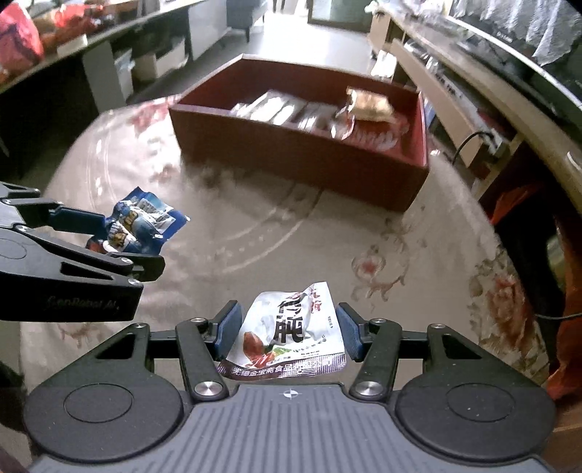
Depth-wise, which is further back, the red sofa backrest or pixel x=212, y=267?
Not in this picture.
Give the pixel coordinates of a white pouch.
x=291, y=331
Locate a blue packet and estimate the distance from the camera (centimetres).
x=142, y=222, 16.3 cm
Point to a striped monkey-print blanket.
Not in this picture.
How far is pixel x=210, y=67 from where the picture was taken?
111.3 cm.
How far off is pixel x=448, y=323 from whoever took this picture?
21.0 cm.
